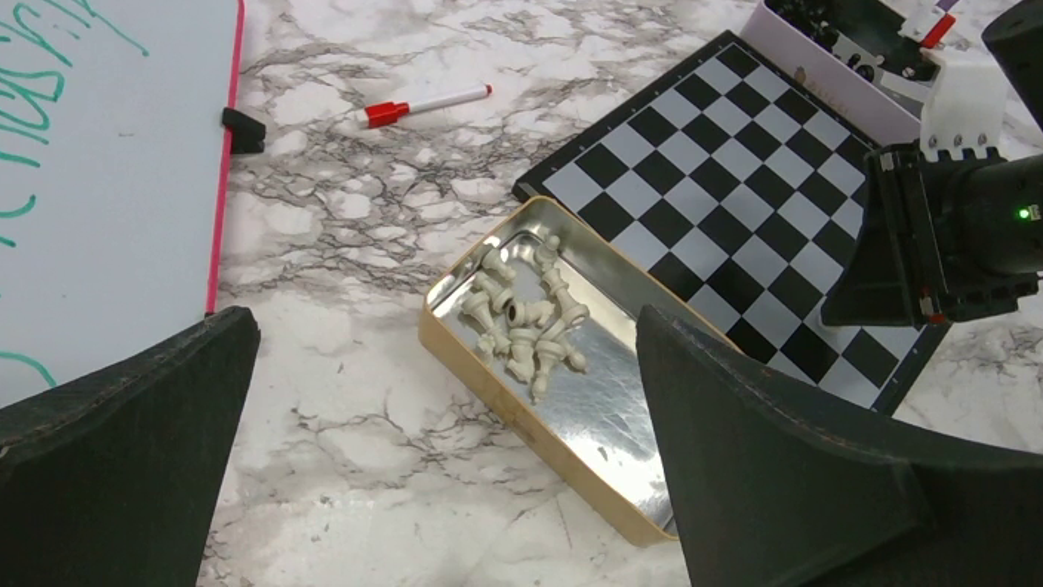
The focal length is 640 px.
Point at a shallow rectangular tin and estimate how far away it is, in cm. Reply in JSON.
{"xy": [585, 427], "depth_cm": 39.0}
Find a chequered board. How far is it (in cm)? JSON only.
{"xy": [711, 178], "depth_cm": 48.7}
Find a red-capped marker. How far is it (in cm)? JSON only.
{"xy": [380, 113], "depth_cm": 47.7}
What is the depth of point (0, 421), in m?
0.082
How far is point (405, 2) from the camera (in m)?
0.557
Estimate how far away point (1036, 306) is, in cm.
49.5
